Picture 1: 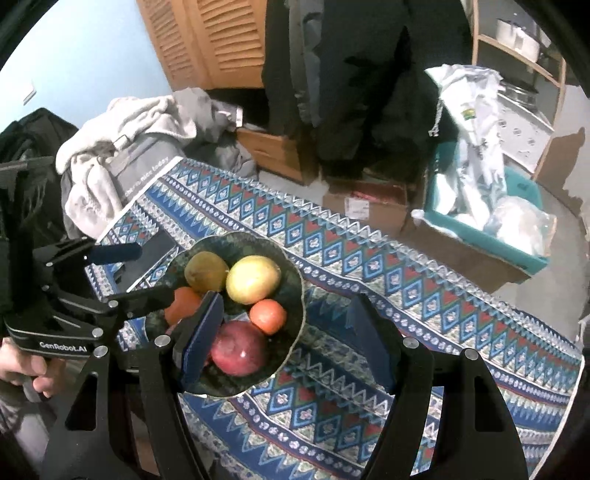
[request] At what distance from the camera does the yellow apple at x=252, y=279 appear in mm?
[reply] 284 millimetres
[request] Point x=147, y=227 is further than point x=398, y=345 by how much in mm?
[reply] 385 millimetres
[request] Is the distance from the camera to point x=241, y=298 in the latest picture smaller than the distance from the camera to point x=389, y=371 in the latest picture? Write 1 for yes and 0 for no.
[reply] 0
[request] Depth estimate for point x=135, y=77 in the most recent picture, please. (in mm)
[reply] 716 millimetres
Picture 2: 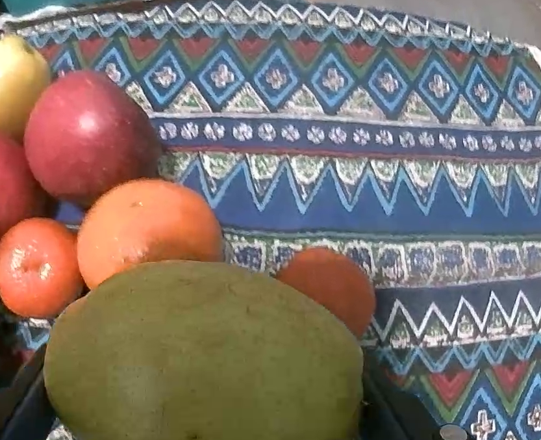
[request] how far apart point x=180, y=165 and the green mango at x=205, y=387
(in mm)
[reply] 165 millimetres
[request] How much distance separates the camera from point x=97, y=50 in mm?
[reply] 237 millimetres
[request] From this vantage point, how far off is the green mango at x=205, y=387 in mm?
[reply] 76 millimetres
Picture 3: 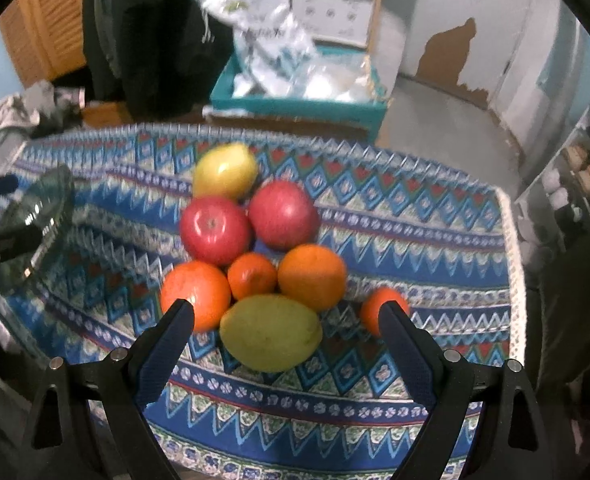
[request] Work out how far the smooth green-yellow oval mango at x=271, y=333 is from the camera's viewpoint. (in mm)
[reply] 173 millimetres
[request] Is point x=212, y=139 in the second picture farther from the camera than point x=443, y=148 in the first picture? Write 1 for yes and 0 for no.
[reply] 0
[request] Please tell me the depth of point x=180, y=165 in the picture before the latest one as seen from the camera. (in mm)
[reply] 223 millimetres
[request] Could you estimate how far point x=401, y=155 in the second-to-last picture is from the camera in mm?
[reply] 229 millimetres
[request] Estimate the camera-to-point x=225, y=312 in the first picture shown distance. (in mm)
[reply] 324 millimetres
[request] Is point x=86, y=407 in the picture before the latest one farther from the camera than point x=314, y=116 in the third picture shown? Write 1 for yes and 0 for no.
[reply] 0
